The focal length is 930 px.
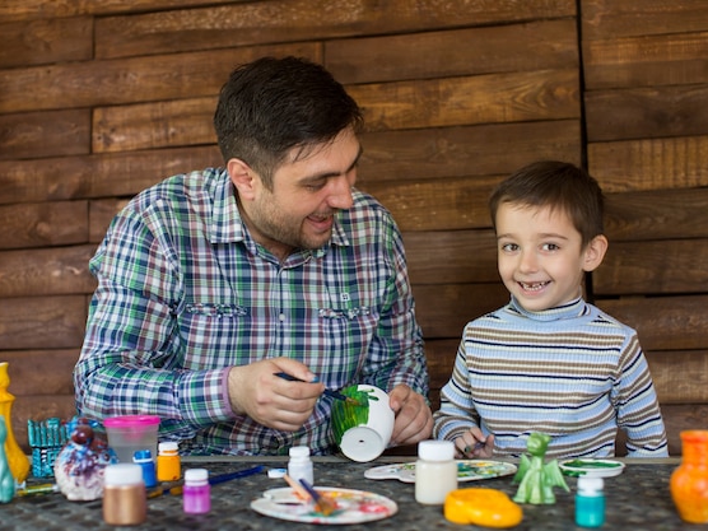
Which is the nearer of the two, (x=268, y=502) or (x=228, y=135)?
(x=268, y=502)

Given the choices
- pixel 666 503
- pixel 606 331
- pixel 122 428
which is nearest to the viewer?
pixel 666 503

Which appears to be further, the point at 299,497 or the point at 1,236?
the point at 1,236

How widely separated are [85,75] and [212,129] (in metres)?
0.45

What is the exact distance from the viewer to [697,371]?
2483 millimetres

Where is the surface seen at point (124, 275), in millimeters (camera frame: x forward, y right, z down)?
(2014, -494, 22)

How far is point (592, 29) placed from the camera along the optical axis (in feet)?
8.47

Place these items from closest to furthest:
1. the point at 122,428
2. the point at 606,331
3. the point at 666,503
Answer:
the point at 666,503 → the point at 122,428 → the point at 606,331

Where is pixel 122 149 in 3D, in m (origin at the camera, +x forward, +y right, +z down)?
(2.86, -0.70, -0.35)

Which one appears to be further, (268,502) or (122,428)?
(122,428)

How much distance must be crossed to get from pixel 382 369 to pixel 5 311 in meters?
1.29

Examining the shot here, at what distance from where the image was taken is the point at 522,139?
8.57 feet

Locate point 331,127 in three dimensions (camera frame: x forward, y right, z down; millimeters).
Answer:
(2069, -49, -305)

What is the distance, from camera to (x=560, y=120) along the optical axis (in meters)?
2.59

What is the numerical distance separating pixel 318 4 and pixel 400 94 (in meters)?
0.37

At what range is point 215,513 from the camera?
123cm

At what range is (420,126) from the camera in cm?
268

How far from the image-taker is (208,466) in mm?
1620

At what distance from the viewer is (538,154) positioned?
2601mm

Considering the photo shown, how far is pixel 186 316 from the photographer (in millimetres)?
2099

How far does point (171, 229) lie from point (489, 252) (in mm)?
950

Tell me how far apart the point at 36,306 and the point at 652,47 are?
6.41 ft

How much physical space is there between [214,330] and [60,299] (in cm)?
94
